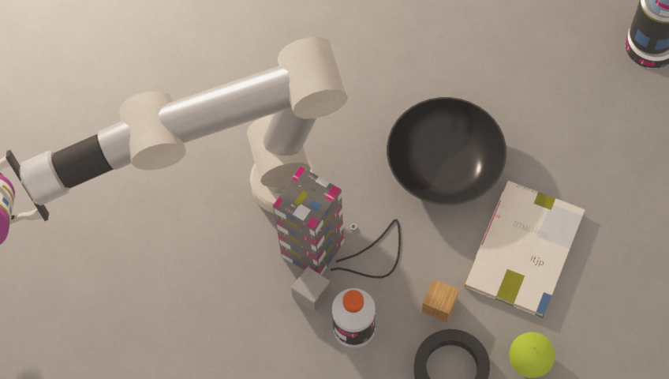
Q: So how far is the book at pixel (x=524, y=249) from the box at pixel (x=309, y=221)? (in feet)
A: approx. 1.2 ft
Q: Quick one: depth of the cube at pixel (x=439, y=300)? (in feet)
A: approx. 6.6 ft
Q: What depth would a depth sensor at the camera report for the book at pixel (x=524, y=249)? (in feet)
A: approx. 6.8 ft
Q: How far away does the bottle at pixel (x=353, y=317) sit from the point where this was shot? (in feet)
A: approx. 6.4 ft
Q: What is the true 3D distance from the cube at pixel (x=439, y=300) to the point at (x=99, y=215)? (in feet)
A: approx. 1.8 ft
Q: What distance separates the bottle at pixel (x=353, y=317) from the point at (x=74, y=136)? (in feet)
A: approx. 1.9 ft
